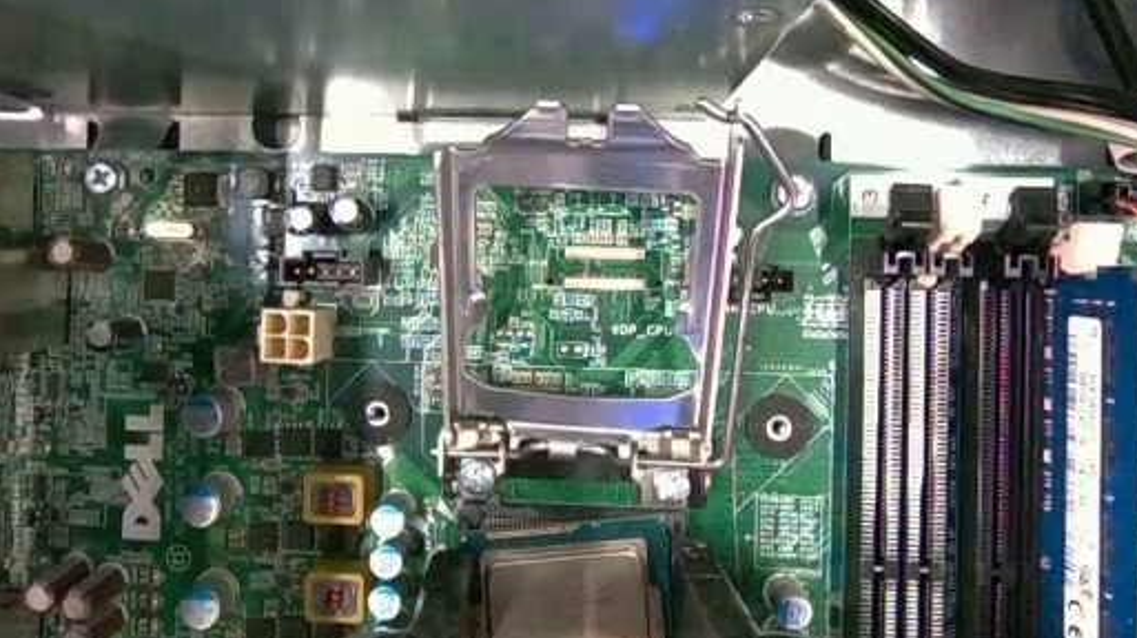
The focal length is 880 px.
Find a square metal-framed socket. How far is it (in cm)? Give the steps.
Pixel: (497, 426)
Endpoints: (442, 283), (725, 302)
Size in the image = sqrt((725 - 442)^2 + (302 - 283)^2) = 284 px
True size ≈ 4.8 cm
Distance from the camera = focal length * true size / size in the image = 880 * 4.8 / 284 = 14.9 cm
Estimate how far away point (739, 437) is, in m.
0.16
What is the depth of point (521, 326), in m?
0.17
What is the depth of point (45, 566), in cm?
17.2
